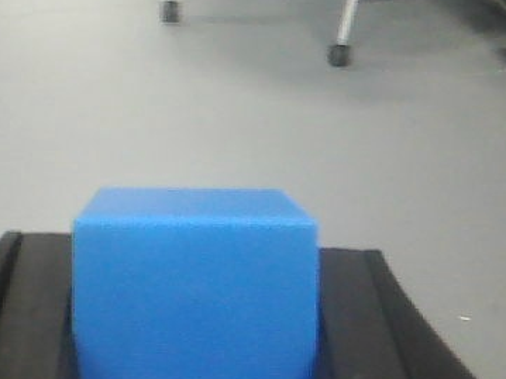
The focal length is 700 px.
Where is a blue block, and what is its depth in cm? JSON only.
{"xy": [198, 279], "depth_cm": 12.5}
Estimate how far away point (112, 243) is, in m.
0.111
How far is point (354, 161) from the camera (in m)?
1.510
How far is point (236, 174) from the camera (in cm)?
145.5
